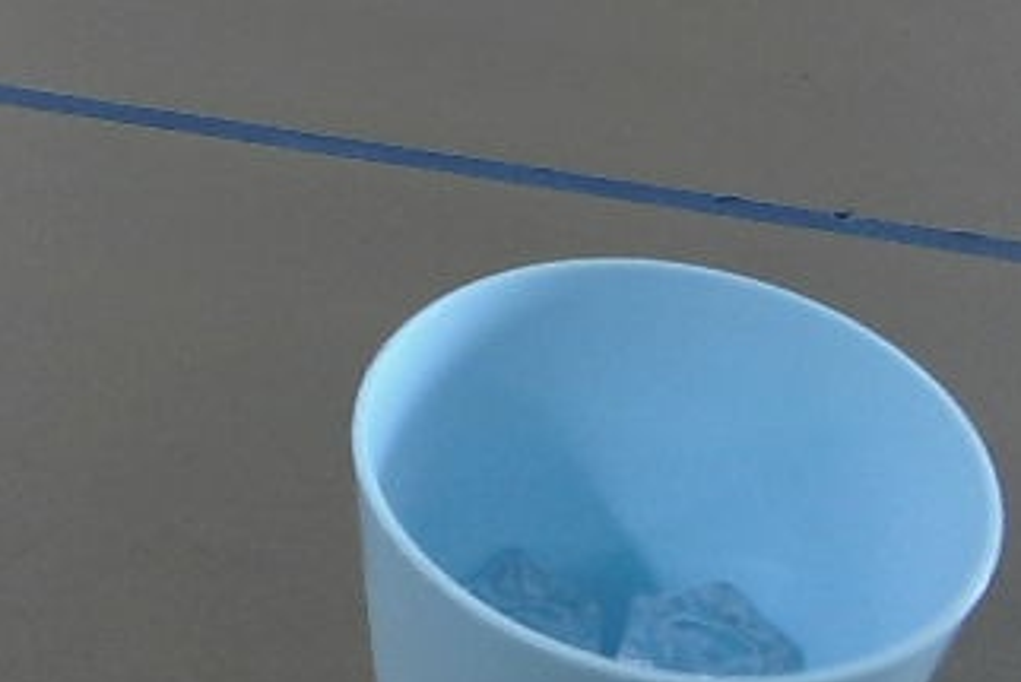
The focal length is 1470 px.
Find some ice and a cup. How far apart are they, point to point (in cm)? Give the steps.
Ice: at (702, 629), depth ~ 21.6 cm
Cup: at (661, 429), depth ~ 21.6 cm
Offset in the image plane ~ 3.0 cm
Depth offset = 21.6 - 21.6 = 0.0 cm
Distance = sqrt(offset in the image plane**2 + depth offset**2) = sqrt(3.0**2 + 0.0**2) = 3.0 cm
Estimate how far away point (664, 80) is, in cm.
44.2
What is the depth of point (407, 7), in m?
0.472
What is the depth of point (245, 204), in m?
0.373
